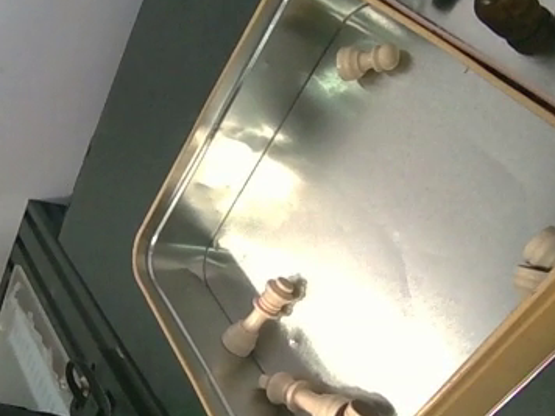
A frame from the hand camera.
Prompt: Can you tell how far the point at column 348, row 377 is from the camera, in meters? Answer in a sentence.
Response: Relative to the camera, the point at column 348, row 377 sits at a depth of 0.288 m.

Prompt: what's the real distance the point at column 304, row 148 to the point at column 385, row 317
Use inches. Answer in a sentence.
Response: Between the point at column 304, row 148 and the point at column 385, row 317, the distance is 4.0 in.

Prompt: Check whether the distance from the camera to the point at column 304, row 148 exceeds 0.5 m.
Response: nope

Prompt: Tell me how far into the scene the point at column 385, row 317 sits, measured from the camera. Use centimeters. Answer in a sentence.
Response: Looking through the camera, the point at column 385, row 317 is about 28.0 cm away.

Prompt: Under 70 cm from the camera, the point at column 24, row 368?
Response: yep

